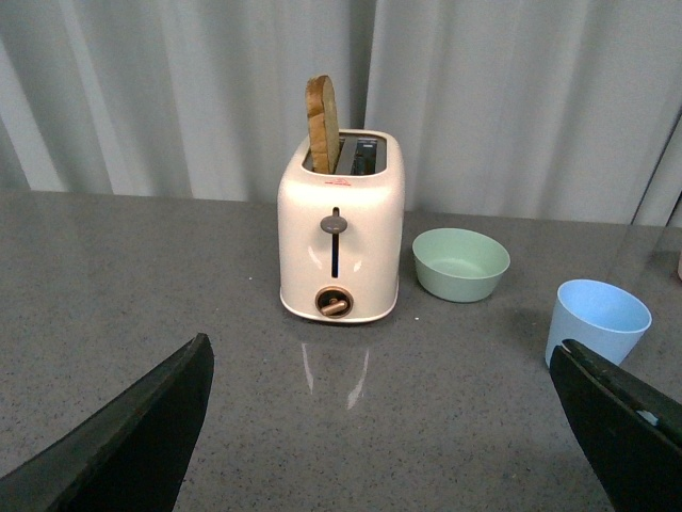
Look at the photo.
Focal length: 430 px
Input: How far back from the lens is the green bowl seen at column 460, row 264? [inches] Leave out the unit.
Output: 23.1
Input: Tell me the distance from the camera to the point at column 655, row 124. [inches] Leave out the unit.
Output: 24.7
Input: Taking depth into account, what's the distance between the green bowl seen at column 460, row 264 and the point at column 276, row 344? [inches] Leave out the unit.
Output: 11.2
